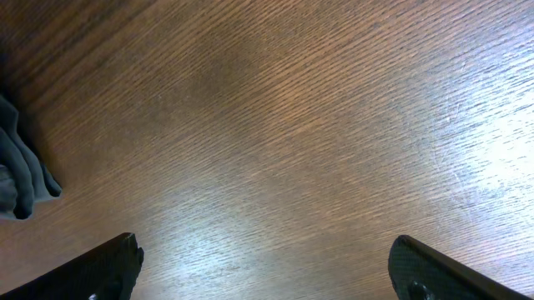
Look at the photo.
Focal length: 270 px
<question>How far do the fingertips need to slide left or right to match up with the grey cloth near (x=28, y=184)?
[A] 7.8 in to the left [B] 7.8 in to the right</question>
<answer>A</answer>
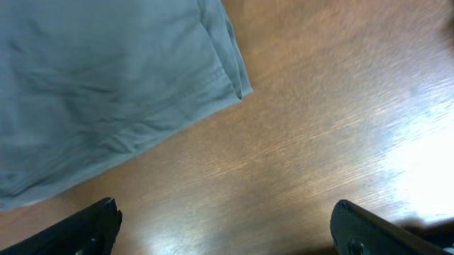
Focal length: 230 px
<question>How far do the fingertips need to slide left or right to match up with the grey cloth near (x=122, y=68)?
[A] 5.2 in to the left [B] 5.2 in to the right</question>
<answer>A</answer>
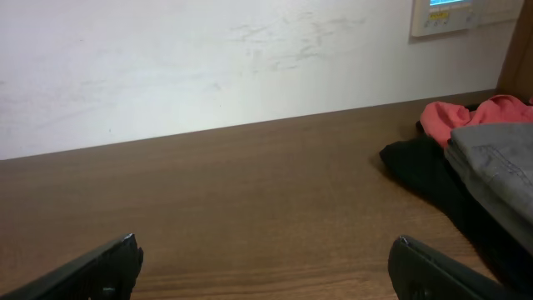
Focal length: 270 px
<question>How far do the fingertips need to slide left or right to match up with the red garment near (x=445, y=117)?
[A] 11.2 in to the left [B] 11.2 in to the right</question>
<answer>B</answer>
